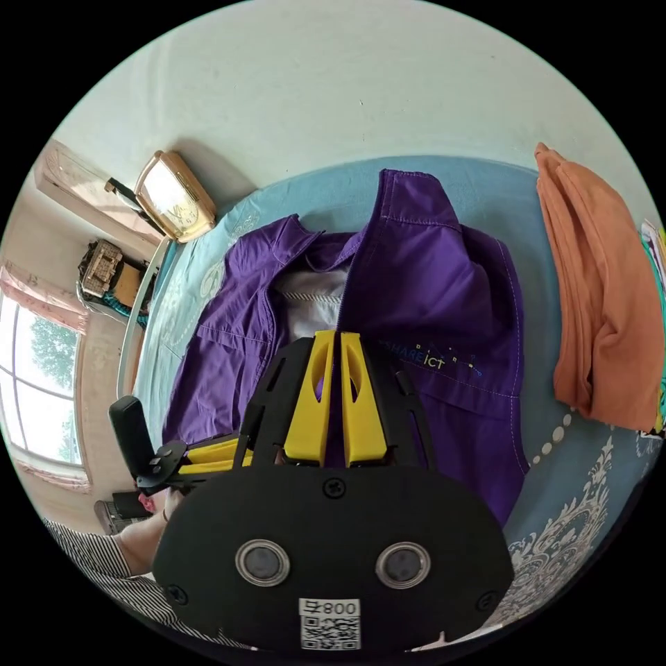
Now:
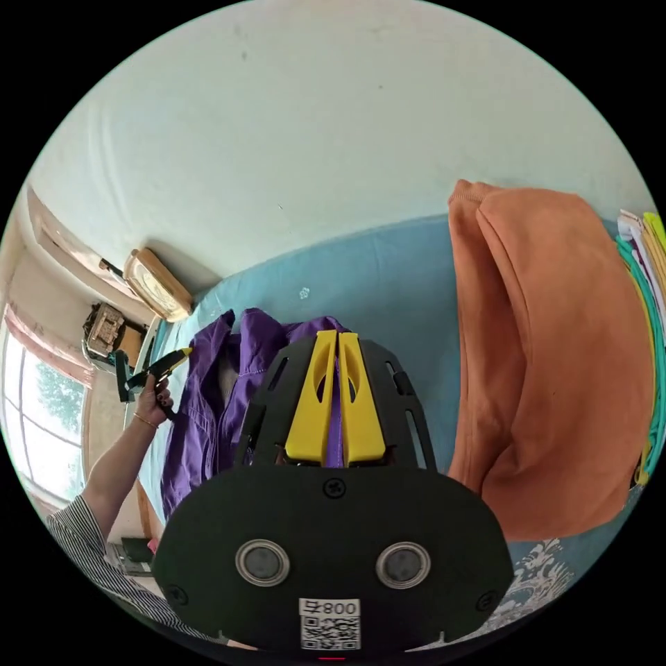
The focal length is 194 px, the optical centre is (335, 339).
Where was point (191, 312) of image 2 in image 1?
[214, 225]
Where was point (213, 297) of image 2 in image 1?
[247, 206]
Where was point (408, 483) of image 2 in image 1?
on the gripper
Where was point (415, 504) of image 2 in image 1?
on the gripper
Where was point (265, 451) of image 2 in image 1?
on the gripper
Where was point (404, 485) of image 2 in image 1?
on the gripper
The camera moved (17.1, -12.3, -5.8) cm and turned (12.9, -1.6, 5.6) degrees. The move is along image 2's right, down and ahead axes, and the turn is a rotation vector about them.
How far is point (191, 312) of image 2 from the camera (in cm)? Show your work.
Same point in image 1: (214, 225)
Lens distortion: too large to triangulate
Depth ~ 76.2 cm
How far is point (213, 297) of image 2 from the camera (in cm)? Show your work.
Same point in image 1: (247, 206)
Lens distortion: too large to triangulate
Depth ~ 69.3 cm
